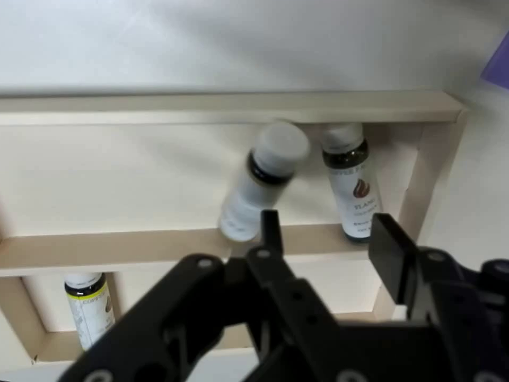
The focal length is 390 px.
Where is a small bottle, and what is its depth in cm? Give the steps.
Location: (348, 161)
Edge pixels: (332, 187), (376, 176)
Size in the image = sqrt((376 - 332)^2 + (187 - 176)^2) = 45 px
Real size: about 2.3 cm
Depth = focal length * real size / size in the image = 390 * 2.3 / 45 = 19.9 cm
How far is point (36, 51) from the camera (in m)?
0.177
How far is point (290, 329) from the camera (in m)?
0.085
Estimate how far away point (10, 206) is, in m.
0.220
